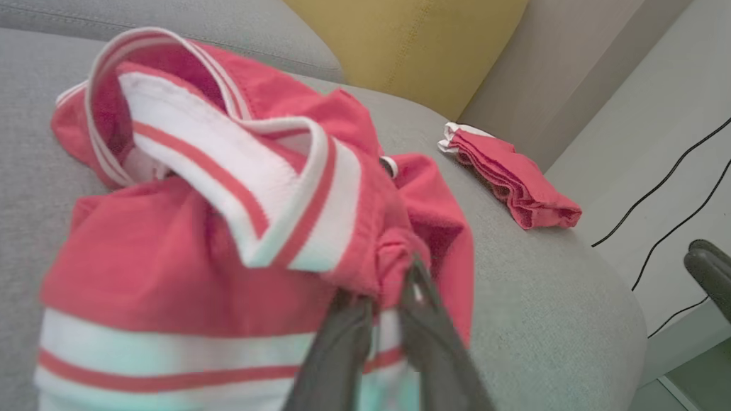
1. Could you check which is nearer to the camera, point (x=632, y=241) or point (x=538, y=203)? Reply in plain English.
Between point (x=632, y=241) and point (x=538, y=203), the one more in the foreground is point (x=538, y=203).
2. Along the viewing direction, how far away is the wall at (x=697, y=155)? Reply in plain English.
The photo places the wall at (x=697, y=155) at a depth of 75.3 cm.
3. From the camera's point of view, is point (x=626, y=159) or point (x=322, y=50) farther away? Reply in plain English.
In this photo, of point (x=322, y=50) and point (x=626, y=159), the more distant one is point (x=626, y=159).
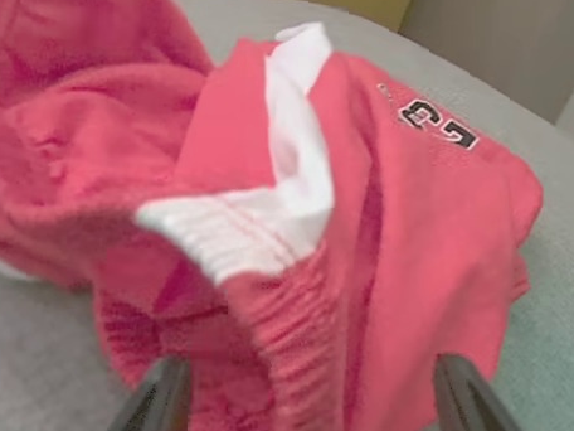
4. Could you check which is nearer to the camera, point (x=59, y=93) or the garment at (x=310, y=211)? Reply in plain English.
Between point (x=59, y=93) and the garment at (x=310, y=211), the one more in the foreground is the garment at (x=310, y=211).
5. Along the viewing direction, how far away is point (x=84, y=110)? Reply in plain English.
The photo places point (x=84, y=110) at a depth of 16.7 cm.
6. From the camera's point of view, is point (x=101, y=270) or point (x=180, y=392) farther away? Reply in plain English.
In this photo, of point (x=180, y=392) and point (x=101, y=270), the more distant one is point (x=101, y=270).
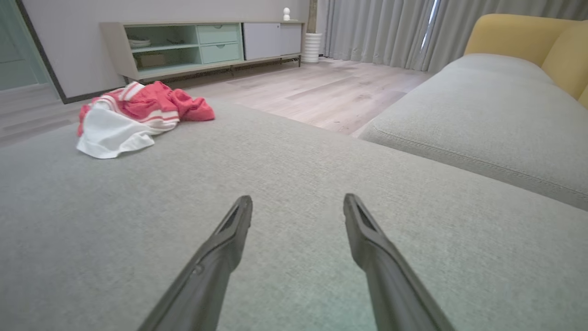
7. Could you check which is nearer to the camera, point (x=76, y=102) or point (x=135, y=108)? Reply in plain English.
Between point (x=76, y=102) and point (x=135, y=108), the one more in the foreground is point (x=135, y=108).
8. Along the viewing direction, how far away is the garment at (x=132, y=115)? Reply in plain English.
The photo places the garment at (x=132, y=115) at a depth of 32.7 cm.
9. From the camera's point of view, is point (x=501, y=61) or point (x=215, y=197) farther away? Reply in plain English.
In this photo, of point (x=215, y=197) and point (x=501, y=61), the more distant one is point (x=501, y=61).
